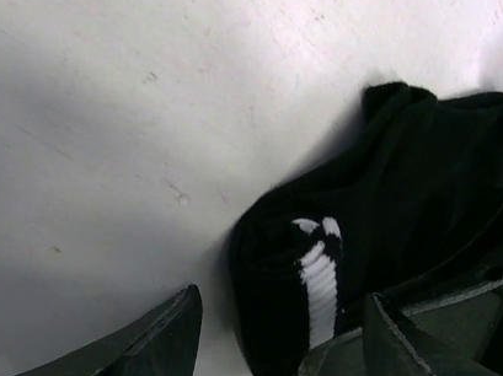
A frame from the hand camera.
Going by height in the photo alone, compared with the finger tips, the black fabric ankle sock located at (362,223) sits higher.
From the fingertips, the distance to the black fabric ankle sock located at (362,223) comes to 5.3 cm.
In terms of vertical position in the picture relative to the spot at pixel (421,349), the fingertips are further up.
